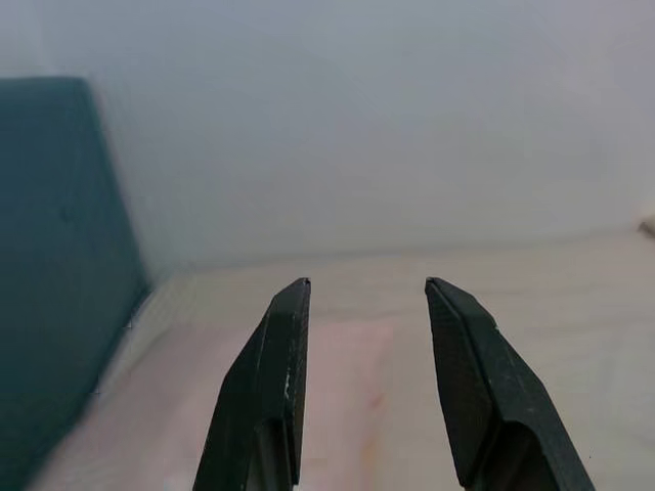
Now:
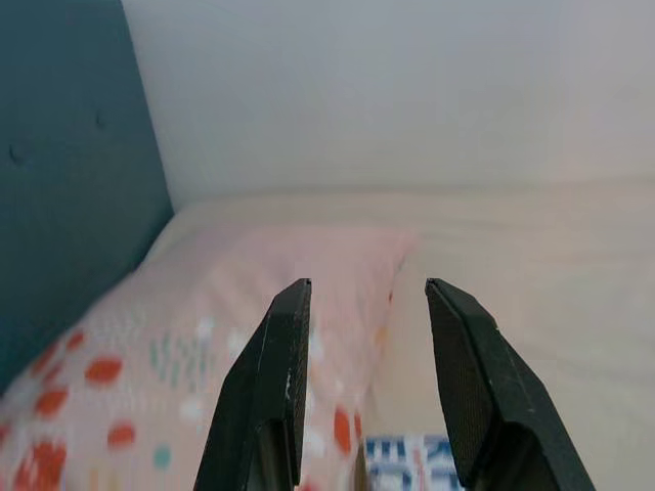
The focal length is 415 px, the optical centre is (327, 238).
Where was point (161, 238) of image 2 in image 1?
[134, 326]
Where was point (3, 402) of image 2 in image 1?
out of view
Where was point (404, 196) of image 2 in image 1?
[383, 266]
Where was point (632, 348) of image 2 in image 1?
[618, 448]
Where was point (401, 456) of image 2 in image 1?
out of view
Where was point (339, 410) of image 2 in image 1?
out of view
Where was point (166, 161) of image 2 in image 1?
[139, 239]
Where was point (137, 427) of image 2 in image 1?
out of view
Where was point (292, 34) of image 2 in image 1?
[263, 114]
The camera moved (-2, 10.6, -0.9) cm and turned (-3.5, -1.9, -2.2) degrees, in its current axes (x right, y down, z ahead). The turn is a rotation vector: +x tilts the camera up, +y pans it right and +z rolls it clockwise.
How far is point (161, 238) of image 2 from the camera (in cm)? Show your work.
Match in image 1: (134, 326)
Lens distortion: small
Without the rotation = (134, 326) rotated by (3.5, 1.9, 2.2) degrees = (150, 292)
Parallax in y = 292 − 238 = 54 px
Pixels from centre = 292 − 238 = 54 px
Depth = (focal length × move down − pixels from centre × move ahead) / parallax = (415 × 10.6 − 54 × (-0.9)) / 54 = (4399 − (-48.6)) / 54 = 4447.6 / 54 = 82.4 cm
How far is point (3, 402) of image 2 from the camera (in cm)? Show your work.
Match in image 1: out of view, so can't triangulate
Depth ≈ 35.0 cm
